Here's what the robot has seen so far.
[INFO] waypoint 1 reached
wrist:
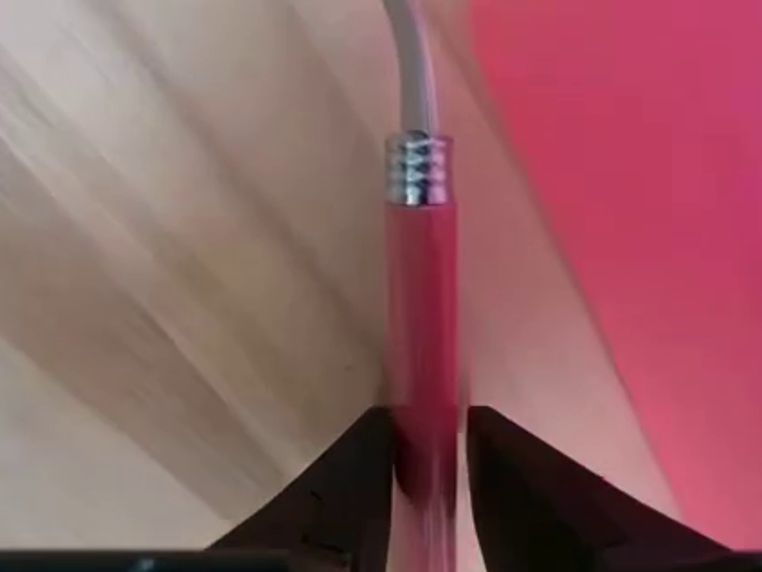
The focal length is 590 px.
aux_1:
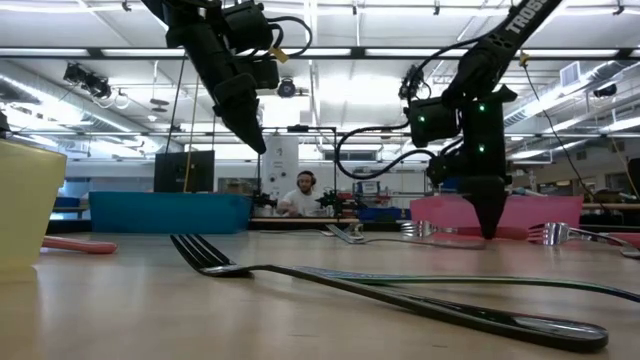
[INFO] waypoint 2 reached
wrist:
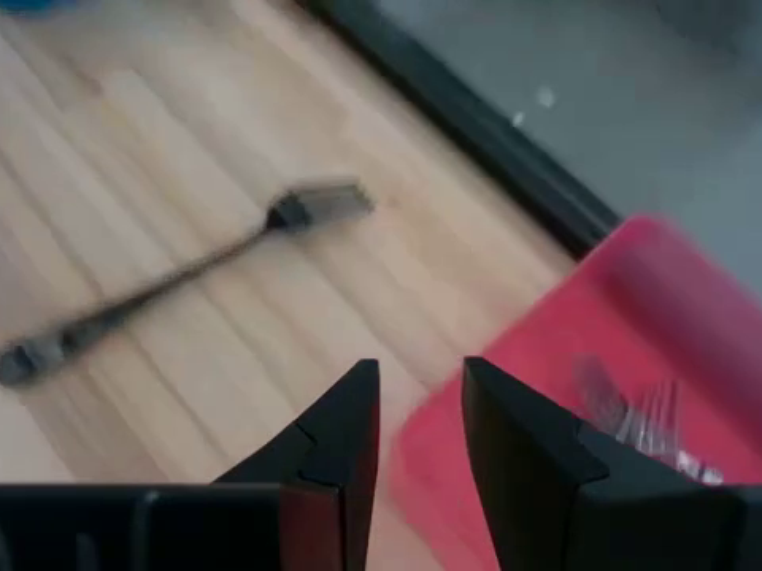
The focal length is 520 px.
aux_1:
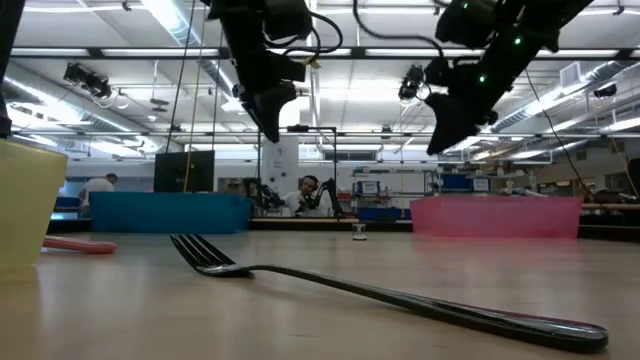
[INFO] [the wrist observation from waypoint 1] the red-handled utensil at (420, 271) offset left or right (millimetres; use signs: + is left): 4
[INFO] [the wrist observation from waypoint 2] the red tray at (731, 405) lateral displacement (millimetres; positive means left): -180
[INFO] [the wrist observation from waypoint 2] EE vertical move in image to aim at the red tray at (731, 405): down
